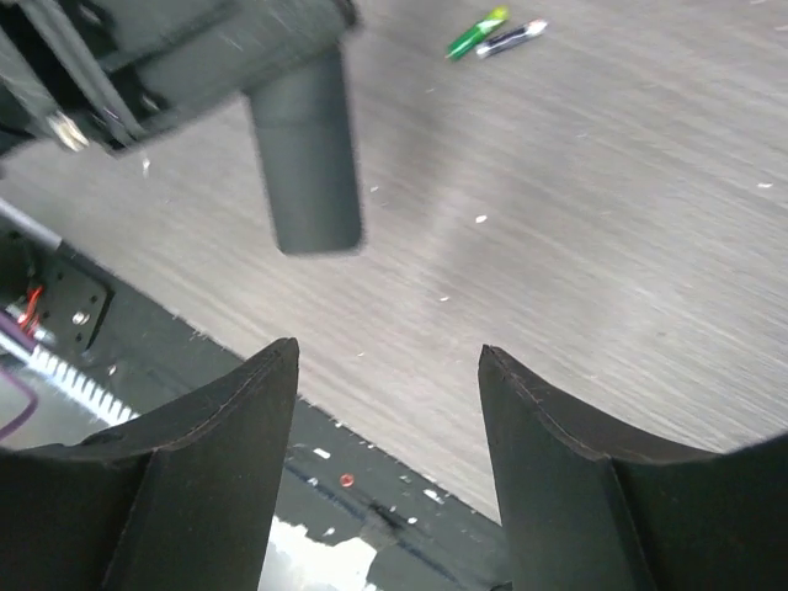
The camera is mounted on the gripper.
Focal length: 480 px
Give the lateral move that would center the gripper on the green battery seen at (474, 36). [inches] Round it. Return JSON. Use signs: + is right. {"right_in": 2}
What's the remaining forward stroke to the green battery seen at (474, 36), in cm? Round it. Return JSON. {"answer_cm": 25}
